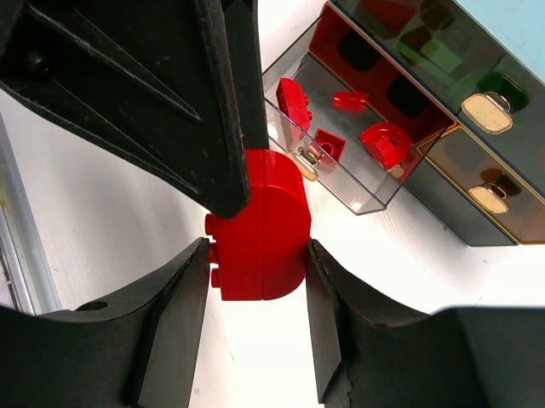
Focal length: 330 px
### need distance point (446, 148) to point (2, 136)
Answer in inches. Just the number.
19.4

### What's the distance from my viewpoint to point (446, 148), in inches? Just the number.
13.4

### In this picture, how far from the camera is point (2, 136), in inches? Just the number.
15.1

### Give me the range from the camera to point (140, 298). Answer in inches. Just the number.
3.1

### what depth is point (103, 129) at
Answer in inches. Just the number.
4.0

